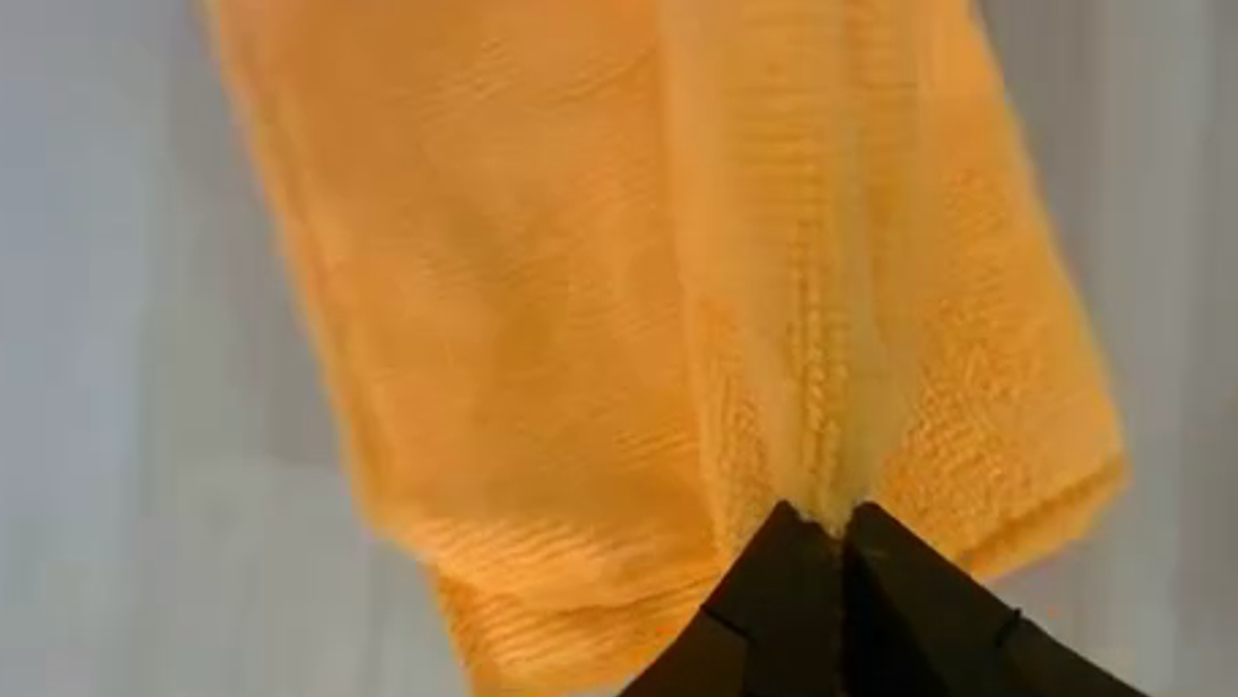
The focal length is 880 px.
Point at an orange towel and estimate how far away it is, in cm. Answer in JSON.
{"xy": [629, 123], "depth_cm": 15.0}
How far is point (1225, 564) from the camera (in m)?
0.161
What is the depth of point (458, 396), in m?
0.147
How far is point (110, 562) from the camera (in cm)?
15.1
